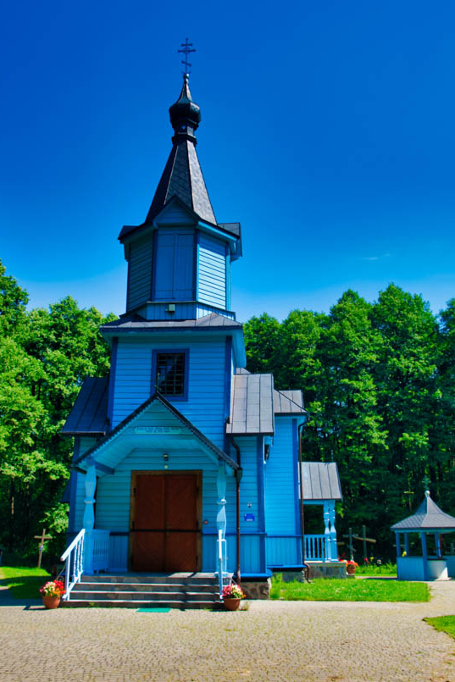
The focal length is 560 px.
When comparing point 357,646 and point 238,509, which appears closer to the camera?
point 357,646

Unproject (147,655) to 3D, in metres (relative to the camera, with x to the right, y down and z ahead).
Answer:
(-1.08, 4.23, 7.47)

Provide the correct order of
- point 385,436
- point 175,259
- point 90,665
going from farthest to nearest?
point 385,436 → point 175,259 → point 90,665

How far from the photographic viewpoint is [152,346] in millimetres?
17079

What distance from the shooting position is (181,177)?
19.8m

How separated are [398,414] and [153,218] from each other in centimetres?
2172

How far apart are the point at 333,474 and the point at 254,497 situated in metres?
8.95

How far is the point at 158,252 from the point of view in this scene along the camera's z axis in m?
18.2

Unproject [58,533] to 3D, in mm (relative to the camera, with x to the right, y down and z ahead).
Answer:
(-8920, 10123, 29239)

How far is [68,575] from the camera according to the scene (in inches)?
499

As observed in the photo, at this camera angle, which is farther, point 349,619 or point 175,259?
point 175,259

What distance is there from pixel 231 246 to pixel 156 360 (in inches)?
197

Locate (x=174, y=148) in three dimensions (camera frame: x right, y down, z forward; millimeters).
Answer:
(-1960, -7169, 20927)

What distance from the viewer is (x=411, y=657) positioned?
7286 mm

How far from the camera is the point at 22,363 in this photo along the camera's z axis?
97.7 ft

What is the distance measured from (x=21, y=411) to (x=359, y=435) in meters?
19.2

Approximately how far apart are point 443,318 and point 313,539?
20.2 metres

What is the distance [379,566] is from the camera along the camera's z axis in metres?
26.6

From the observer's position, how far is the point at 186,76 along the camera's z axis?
70.4 feet

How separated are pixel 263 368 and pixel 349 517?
37.1 ft

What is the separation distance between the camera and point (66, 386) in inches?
1275

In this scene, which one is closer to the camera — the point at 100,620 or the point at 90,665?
the point at 90,665

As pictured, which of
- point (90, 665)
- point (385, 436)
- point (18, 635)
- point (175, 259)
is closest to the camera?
point (90, 665)
